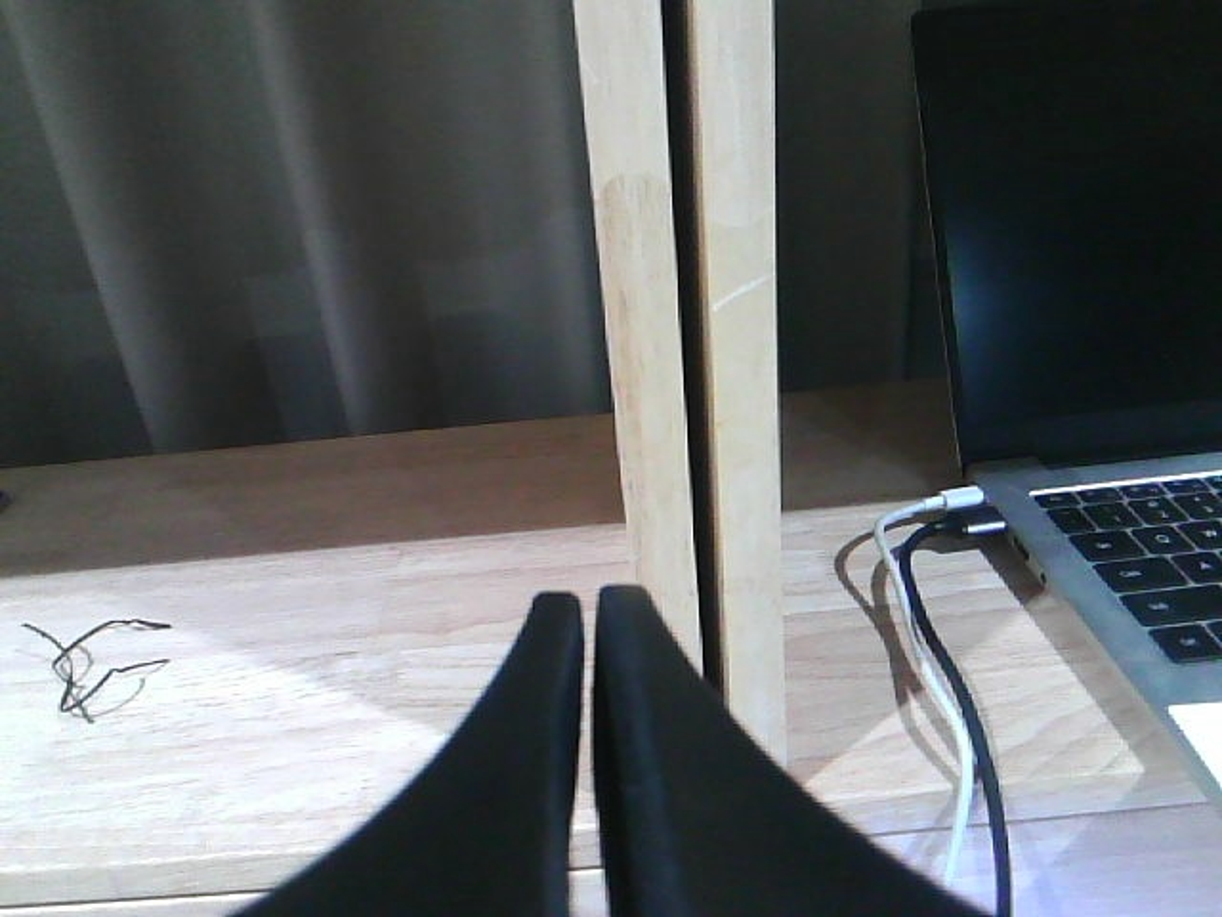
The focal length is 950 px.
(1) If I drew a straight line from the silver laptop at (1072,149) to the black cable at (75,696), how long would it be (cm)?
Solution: About 49.3 cm apart.
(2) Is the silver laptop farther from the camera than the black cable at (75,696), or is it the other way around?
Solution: That would be the silver laptop.
